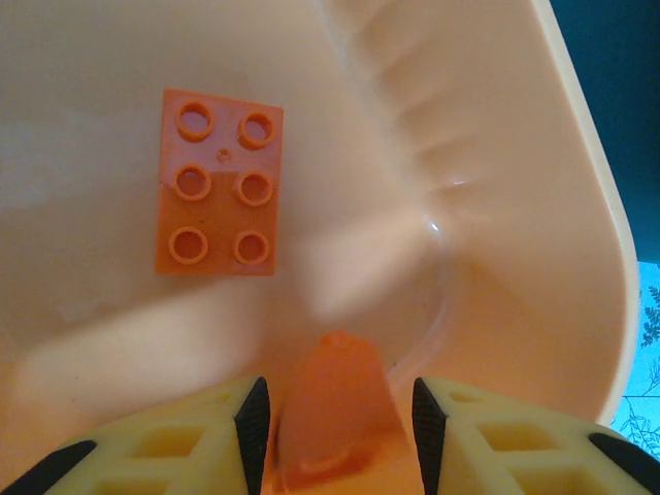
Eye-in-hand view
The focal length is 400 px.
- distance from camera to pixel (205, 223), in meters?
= 0.105
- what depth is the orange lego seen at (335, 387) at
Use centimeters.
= 10.3
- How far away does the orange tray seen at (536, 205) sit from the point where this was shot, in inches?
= 4.3
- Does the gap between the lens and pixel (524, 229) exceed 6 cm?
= Yes.
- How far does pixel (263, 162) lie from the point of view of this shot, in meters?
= 0.110
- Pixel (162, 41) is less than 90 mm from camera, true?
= No.
